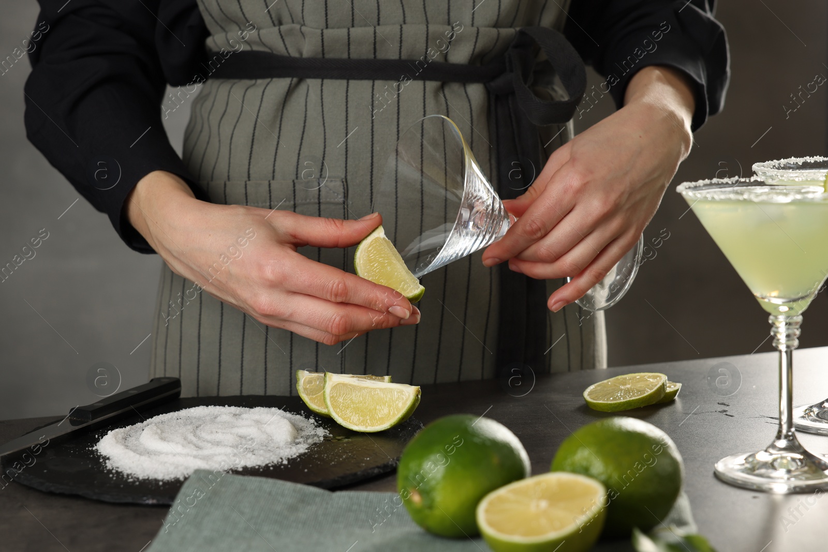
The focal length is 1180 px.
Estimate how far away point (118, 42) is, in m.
0.913
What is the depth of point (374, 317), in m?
0.737
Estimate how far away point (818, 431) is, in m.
0.702
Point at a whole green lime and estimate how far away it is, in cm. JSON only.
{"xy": [456, 472], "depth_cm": 55.2}
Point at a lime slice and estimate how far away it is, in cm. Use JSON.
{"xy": [368, 402], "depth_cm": 73.1}
